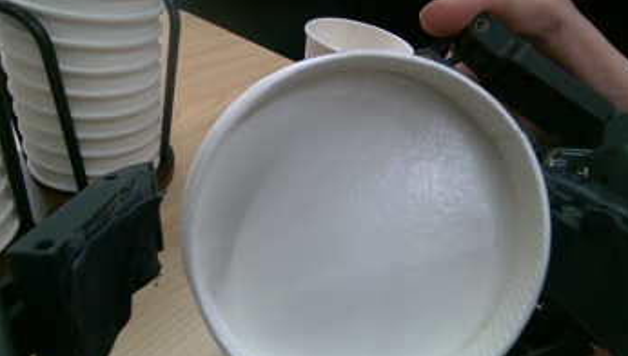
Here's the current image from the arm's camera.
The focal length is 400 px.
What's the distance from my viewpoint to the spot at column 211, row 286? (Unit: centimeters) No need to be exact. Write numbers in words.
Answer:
Eight centimetres
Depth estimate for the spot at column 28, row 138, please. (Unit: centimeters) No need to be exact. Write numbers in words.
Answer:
Twenty-three centimetres
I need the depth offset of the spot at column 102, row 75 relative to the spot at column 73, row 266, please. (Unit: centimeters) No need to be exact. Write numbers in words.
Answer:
Fifteen centimetres
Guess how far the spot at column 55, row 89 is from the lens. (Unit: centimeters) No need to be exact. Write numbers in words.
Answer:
Twenty centimetres
